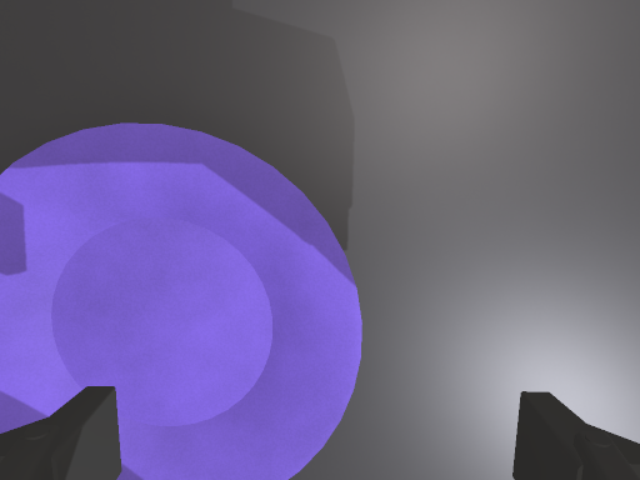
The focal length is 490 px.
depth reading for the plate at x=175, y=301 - 0.182 m
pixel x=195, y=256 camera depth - 0.178 m
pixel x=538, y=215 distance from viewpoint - 0.180 m
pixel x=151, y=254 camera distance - 0.178 m
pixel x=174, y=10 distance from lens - 0.166 m
